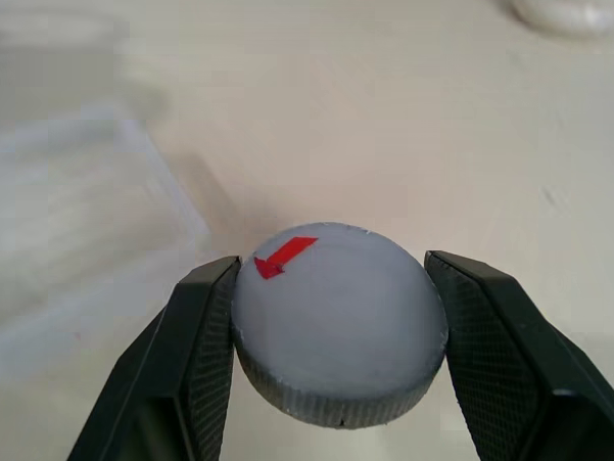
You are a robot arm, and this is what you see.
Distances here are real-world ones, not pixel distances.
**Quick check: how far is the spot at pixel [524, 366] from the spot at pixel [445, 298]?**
In the real scene, the spot at pixel [524, 366] and the spot at pixel [445, 298] are separated by 1.2 inches, point to point.

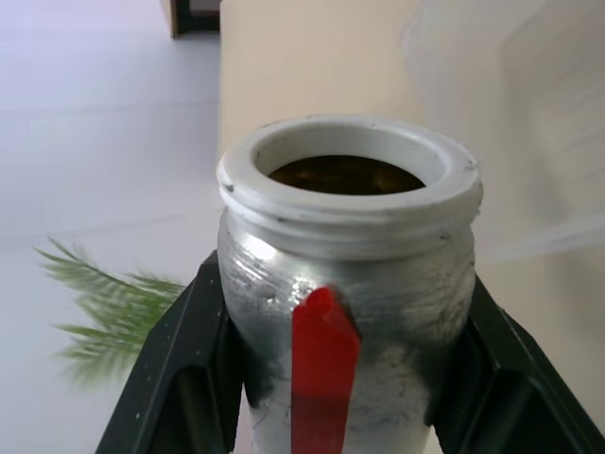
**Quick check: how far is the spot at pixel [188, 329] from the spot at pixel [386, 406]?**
In the real scene, the spot at pixel [188, 329] and the spot at pixel [386, 406] are separated by 1.4 inches, point to point.

